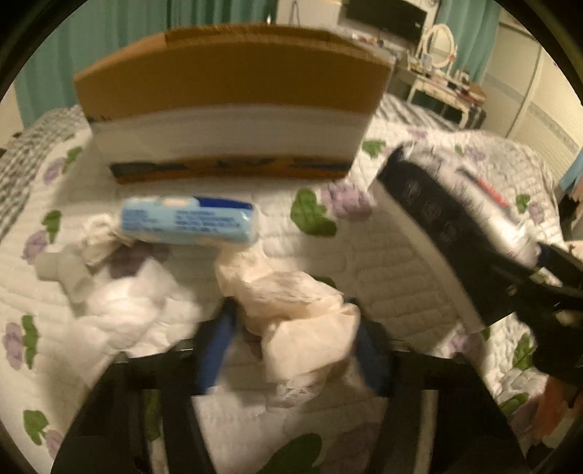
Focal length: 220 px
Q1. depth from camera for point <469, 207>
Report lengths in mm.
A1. 82mm.

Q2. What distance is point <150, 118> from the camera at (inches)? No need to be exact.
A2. 4in.

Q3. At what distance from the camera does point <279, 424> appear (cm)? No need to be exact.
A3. 8cm.

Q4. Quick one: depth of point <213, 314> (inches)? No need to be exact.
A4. 5in.

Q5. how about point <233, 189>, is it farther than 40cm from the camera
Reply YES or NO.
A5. NO.

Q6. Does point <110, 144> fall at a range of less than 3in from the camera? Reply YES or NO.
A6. NO.

